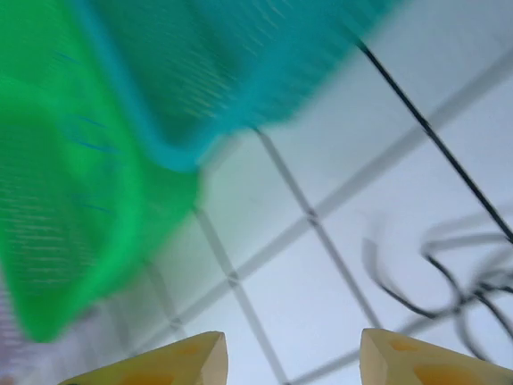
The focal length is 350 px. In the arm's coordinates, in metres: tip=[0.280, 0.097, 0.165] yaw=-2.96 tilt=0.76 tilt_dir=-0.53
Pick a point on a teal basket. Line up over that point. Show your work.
Teal basket: at (199, 71)
Spot straight below the gripper: (437, 271)
Error right in the image ≈ -0.151 m
Error up in the image ≈ 0.146 m
Image right, in the arm's axes = (cos(yaw), sin(yaw)) = (cos(-2.96), sin(-2.96)) = (-0.984, -0.181)
Image up, in the arm's axes = (-sin(yaw), cos(yaw)) = (0.181, -0.984)
Move = error right × image right + error up × image up = -0.151 × (-0.984, -0.181) + 0.146 × (0.181, -0.984) = (0.175, -0.116) m
Goal = tip + move = (0.280, 0.097) + (0.175, -0.116) = (0.455, -0.019) m
Distance to move = √(0.175² + (-0.116)²) = 0.210 m
Lined up to begin with (within 0.02 m)? 0.210 ≥ 0.02, so no
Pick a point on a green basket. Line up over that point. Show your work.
Green basket: at (87, 205)
Spot straight below the gripper: (437, 271)
Error right in the image ≈ -0.407 m
Error up in the image ≈ 0.057 m
Image right, in the arm's axes = (cos(yaw), sin(yaw)) = (cos(-2.96), sin(-2.96)) = (-0.984, -0.181)
Image up, in the arm's axes = (-sin(yaw), cos(yaw)) = (0.181, -0.984)
Move = error right × image right + error up × image up = -0.407 × (-0.984, -0.181) + 0.057 × (0.181, -0.984) = (0.411, 0.018) m
Goal = tip + move = (0.280, 0.097) + (0.411, 0.018) = (0.691, 0.115) m
Distance to move = √(0.411² + 0.018²) = 0.411 m
Lined up to begin with (within 0.02 m)? 0.411 ≥ 0.02, so no
